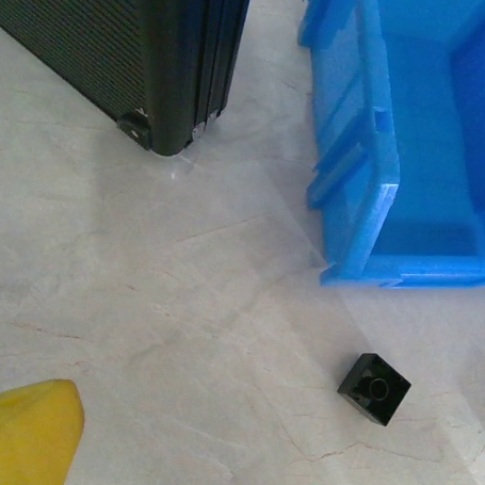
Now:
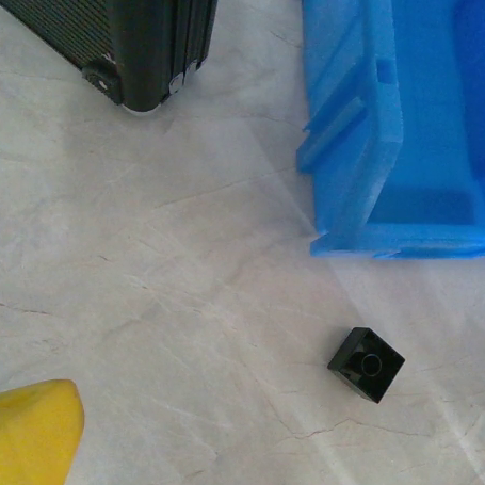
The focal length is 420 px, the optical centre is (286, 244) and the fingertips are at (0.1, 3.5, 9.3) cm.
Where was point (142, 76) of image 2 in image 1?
[169, 125]
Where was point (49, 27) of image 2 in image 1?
[90, 85]
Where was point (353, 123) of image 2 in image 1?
[356, 166]
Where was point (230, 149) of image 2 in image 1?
[246, 188]
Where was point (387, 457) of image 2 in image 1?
[397, 482]
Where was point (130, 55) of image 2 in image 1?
[160, 109]
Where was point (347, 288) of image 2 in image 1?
[356, 316]
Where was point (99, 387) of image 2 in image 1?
[125, 407]
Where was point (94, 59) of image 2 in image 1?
[128, 112]
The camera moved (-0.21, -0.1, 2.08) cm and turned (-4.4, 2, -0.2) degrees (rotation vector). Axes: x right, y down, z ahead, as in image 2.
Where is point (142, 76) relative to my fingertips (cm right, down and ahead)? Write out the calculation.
In image 1: (169, 125)
Lens distortion: small, but there's too little parallax to triangulate reliably
Estimated depth ≈ 20.1 cm
Right of the camera = (x - centre x) * depth / focal length = (142 - 286) * 20.1 / 420 = -6.9 cm
Down from the camera = (y - centre y) * depth / focal length = (76 - 244) * 20.1 / 420 = -8.0 cm
From the fingertips = (right, down, depth) - fingertips = (-6.9, -8.0, 20.1) - (0.1, 3.5, 9.3) = (-7.0, -11.5, 10.8) cm
Is that point where the fingertips would close? no
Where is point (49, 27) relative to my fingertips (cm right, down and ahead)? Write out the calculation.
In image 1: (90, 85)
Lens distortion: small
Without the rotation = (90, 85) rotated by (4.4, -2, 0.2) degrees = (66, 43)
Parallax in x = 66 - 49 = 17 px
Pixels from centre = 66 - 286 = -220 px
Depth = (focal length * move right - pixels from centre * move ahead) / parallax = (420 * (-0.21) - (-220) * 2.08) / 17 = (-88.2 - (-457.6)) / 17 = 369.4 / 17 = 21.7 cm
Right of the camera ≈ -12.4 cm
Down from the camera ≈ -11.3 cm
From the fingertips = (right, down, depth) - fingertips = (-12.4, -11.3, 21.7) - (0.1, 3.5, 9.3) = (-12.5, -14.8, 12.4) cm
Is that point where the fingertips would close? no
